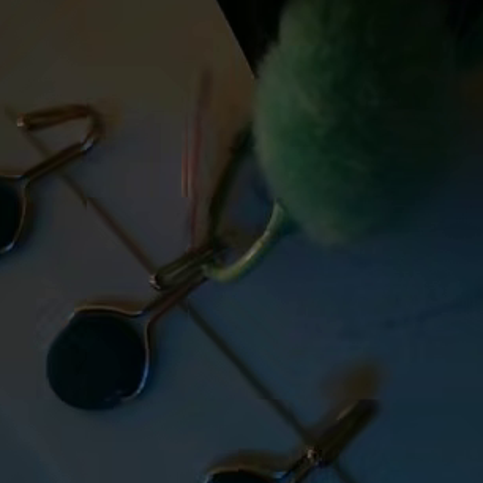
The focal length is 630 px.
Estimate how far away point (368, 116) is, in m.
0.068
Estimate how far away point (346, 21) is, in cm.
6.8
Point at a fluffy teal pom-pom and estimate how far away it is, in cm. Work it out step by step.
Location: (354, 108)
Edges: (256, 104), (453, 104)
Size in the image = 453 − 256 = 197 px
True size ≈ 2.3 cm
Depth = focal length × true size ÷ size in the image = 630 × 2.3 ÷ 197 = 7.4 cm
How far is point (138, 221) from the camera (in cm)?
17.3
